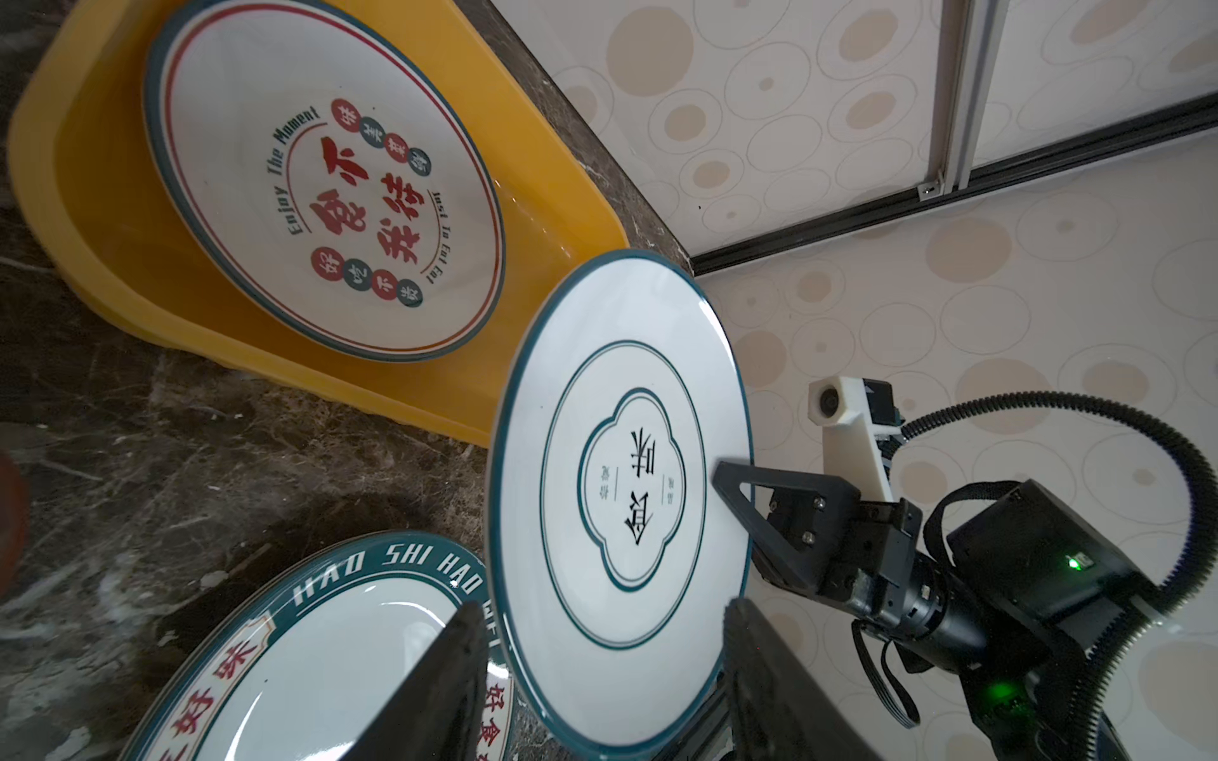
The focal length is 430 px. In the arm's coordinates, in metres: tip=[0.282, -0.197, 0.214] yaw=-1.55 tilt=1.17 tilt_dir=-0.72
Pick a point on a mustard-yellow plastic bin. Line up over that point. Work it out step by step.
Mustard-yellow plastic bin: at (129, 257)
Going straight down, the gripper lands at: (220, 572)
Gap right in the image ≈ -0.057 m
Gap up in the image ≈ 0.122 m
Image right, in the arm's axes = (cos(yaw), sin(yaw)) = (cos(-1.55), sin(-1.55)) = (0.021, -1.000)
Image up, in the arm's axes = (-sin(yaw), cos(yaw)) = (1.000, 0.021)
Move = gap right × image right + gap up × image up = -0.057 × (0.021, -1.000) + 0.122 × (1.000, 0.021) = (0.121, 0.060) m
Goal = tip + move = (0.282, -0.197) + (0.121, 0.060) = (0.403, -0.137) m
Length of the move = √(0.121² + 0.060²) = 0.135 m
Lined up before moving (within 0.02 m)? 0.135 ≥ 0.02, so no
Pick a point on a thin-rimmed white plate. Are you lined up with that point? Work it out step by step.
Thin-rimmed white plate: at (615, 537)
Going straight down, the gripper lands at: (220, 572)
Gap right in the image ≈ 0.081 m
Gap up in the image ≈ 0.014 m
Image right, in the arm's axes = (cos(yaw), sin(yaw)) = (cos(-1.55), sin(-1.55)) = (0.021, -1.000)
Image up, in the arm's axes = (-sin(yaw), cos(yaw)) = (1.000, 0.021)
Move = gap right × image right + gap up × image up = 0.081 × (0.021, -1.000) + 0.014 × (1.000, 0.021) = (0.016, -0.081) m
Goal = tip + move = (0.282, -0.197) + (0.016, -0.081) = (0.298, -0.278) m
Length of the move = √(0.016² + (-0.081)²) = 0.083 m
Lined up (within 0.02 m)? 0.083 ≥ 0.02, so no
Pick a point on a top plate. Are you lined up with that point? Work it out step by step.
Top plate: at (319, 162)
Going straight down, the gripper lands at: (220, 572)
Gap right in the image ≈ -0.001 m
Gap up in the image ≈ 0.207 m
Image right, in the arm's axes = (cos(yaw), sin(yaw)) = (cos(-1.55), sin(-1.55)) = (0.021, -1.000)
Image up, in the arm's axes = (-sin(yaw), cos(yaw)) = (1.000, 0.021)
Move = gap right × image right + gap up × image up = -0.001 × (0.021, -1.000) + 0.207 × (1.000, 0.021) = (0.207, 0.005) m
Goal = tip + move = (0.282, -0.197) + (0.207, 0.005) = (0.489, -0.192) m
Length of the move = √(0.207² + 0.005²) = 0.207 m
Lined up (within 0.02 m)? 0.207 ≥ 0.02, so no
